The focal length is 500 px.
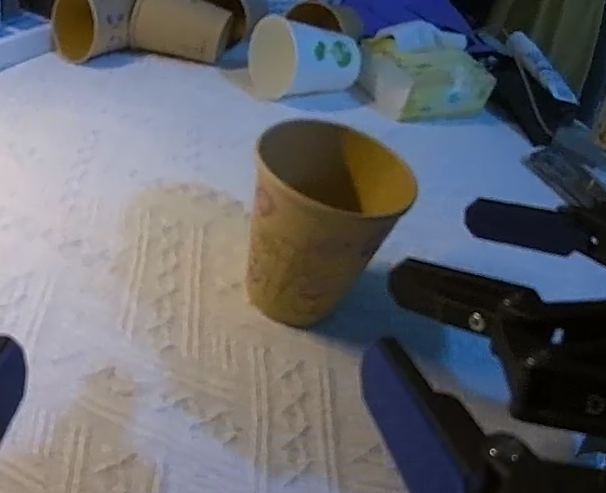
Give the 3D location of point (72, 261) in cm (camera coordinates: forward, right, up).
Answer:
(23.7, -11.9, -0.9)

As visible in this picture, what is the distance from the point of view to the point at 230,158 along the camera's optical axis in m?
0.340

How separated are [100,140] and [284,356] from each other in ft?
0.661

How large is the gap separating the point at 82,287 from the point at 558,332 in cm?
20.9

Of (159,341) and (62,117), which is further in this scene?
(62,117)

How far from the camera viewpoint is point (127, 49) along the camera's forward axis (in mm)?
435

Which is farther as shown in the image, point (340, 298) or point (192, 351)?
point (340, 298)

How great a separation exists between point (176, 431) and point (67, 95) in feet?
0.953

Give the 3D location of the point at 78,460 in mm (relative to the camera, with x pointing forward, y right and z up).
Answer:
(167, -84, -87)

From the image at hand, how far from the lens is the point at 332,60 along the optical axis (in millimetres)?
403

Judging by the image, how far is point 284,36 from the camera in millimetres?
379

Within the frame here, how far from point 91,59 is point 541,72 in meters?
0.511

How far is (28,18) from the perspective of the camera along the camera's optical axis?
0.388 metres

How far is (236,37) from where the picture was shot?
1.463 ft

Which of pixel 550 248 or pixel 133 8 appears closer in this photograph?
pixel 550 248

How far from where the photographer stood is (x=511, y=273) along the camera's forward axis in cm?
32.8

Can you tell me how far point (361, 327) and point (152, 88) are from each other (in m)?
0.267

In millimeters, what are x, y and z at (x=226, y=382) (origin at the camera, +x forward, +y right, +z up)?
(216, -33, -62)

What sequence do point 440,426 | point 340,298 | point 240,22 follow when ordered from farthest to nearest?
point 240,22
point 340,298
point 440,426

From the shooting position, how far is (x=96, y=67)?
0.396 metres

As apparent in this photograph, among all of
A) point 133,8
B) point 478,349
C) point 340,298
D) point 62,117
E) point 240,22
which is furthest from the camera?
point 240,22

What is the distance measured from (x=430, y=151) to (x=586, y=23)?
899 millimetres

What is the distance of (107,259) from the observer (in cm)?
24.5
